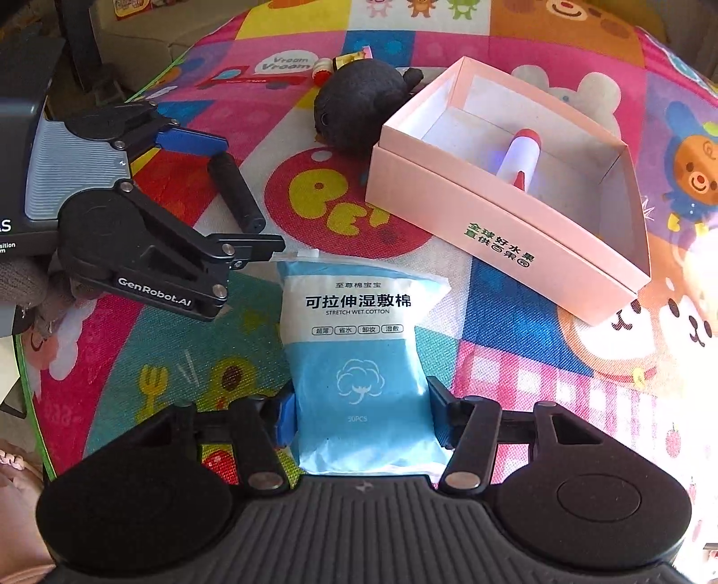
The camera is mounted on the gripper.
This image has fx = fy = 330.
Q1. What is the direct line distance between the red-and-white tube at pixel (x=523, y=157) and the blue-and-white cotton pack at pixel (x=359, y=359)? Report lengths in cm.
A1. 23.7 cm

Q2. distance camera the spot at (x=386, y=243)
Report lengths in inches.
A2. 8.8 in

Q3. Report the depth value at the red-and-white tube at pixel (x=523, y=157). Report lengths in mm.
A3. 246 mm

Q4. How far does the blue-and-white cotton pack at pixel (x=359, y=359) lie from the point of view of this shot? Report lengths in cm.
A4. 12.2 cm

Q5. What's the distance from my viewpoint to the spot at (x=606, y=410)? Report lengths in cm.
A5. 18.4 cm

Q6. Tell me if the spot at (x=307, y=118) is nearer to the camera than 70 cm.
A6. Yes

